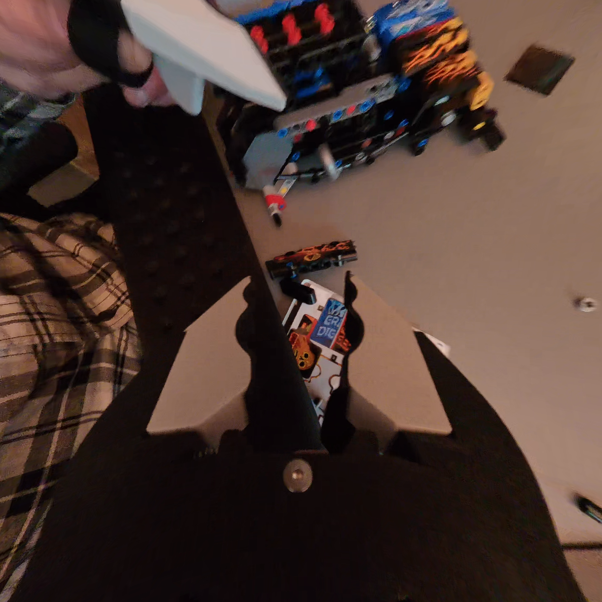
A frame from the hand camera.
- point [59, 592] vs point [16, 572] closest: point [59, 592]
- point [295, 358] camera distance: 17.5 centimeters
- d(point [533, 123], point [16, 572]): 47.5 centimeters
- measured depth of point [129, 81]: 13.6 centimeters
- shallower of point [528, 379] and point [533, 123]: point [528, 379]
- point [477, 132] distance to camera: 17.2 centimeters
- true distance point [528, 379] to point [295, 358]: 14.1 centimeters
